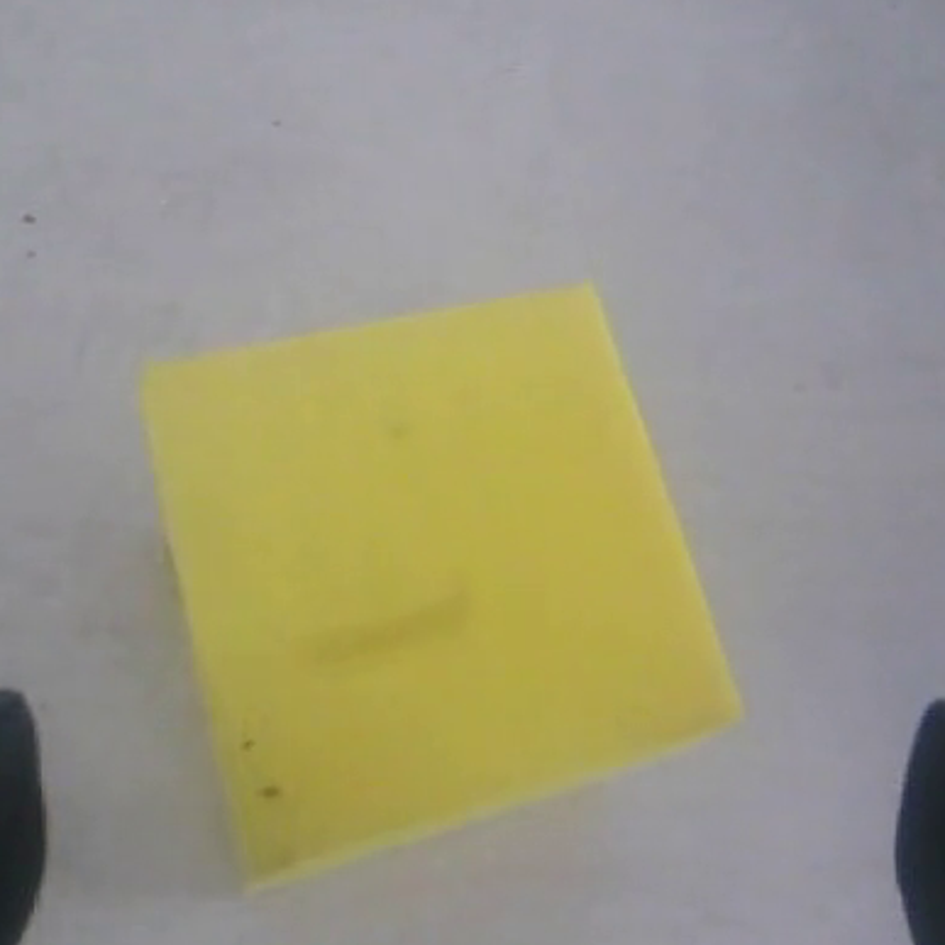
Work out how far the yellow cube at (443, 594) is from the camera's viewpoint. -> 14.0 centimeters.
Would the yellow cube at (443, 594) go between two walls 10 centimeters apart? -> Yes.
